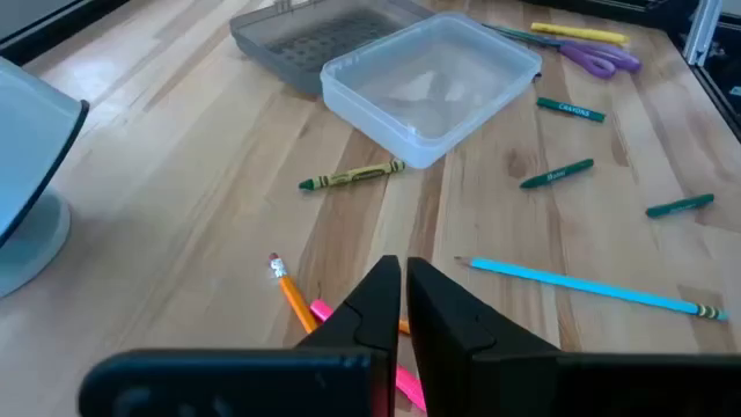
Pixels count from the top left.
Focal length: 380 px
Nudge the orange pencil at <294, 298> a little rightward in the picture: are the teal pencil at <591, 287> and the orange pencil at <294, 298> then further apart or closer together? closer together
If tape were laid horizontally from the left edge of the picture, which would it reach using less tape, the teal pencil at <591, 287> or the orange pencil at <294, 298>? the orange pencil
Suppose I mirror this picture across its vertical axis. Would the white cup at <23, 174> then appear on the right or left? right
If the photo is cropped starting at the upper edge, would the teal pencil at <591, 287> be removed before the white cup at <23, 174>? no
